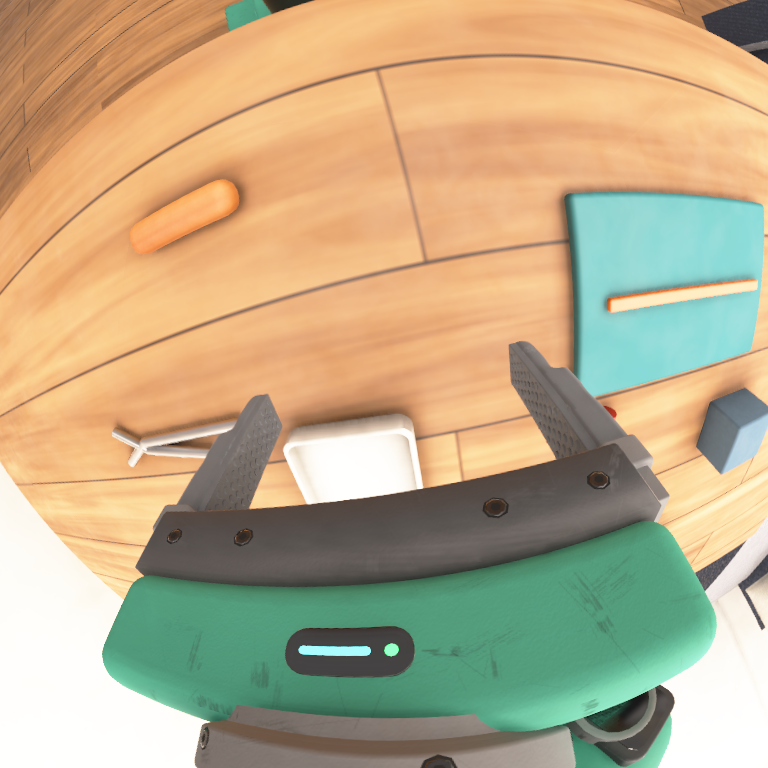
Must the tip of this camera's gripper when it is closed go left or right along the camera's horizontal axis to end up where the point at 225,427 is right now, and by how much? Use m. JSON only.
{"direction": "left", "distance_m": 0.118}

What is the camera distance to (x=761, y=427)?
0.601ft

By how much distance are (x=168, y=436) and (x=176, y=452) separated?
0.053 feet

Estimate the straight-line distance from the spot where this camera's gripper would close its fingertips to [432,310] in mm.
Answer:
70

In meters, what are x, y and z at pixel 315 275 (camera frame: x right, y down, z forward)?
(-0.040, -0.063, 0.189)

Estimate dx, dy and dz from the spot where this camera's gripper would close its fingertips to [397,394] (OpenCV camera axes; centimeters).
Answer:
(0.7, 0.5, 7.4)

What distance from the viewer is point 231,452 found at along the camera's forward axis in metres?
0.12

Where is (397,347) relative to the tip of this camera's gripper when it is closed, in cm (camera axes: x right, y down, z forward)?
(0.6, -2.4, 5.8)

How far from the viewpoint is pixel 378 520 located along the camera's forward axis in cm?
6.0

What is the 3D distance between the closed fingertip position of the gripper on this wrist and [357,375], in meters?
0.07

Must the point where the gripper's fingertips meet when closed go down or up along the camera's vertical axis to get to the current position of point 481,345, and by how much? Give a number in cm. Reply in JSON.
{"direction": "up", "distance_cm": 2.6}

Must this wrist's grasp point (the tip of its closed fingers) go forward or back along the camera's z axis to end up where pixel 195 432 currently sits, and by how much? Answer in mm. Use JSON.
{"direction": "forward", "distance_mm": 82}

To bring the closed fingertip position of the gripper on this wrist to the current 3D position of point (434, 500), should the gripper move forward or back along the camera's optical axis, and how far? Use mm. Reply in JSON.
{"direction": "back", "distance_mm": 91}

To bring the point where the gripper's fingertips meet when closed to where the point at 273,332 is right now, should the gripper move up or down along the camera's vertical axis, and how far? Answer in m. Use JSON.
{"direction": "up", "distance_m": 0.034}

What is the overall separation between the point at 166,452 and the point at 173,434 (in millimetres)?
24

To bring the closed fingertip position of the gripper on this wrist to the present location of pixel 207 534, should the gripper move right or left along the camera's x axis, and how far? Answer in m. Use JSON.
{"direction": "left", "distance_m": 0.041}

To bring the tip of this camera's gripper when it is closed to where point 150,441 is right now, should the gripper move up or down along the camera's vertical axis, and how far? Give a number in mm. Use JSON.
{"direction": "down", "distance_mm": 47}

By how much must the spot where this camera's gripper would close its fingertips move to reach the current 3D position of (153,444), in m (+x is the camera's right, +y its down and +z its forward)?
(-0.199, 0.050, 0.090)

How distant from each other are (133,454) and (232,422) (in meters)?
0.13

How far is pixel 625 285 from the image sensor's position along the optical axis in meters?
0.17
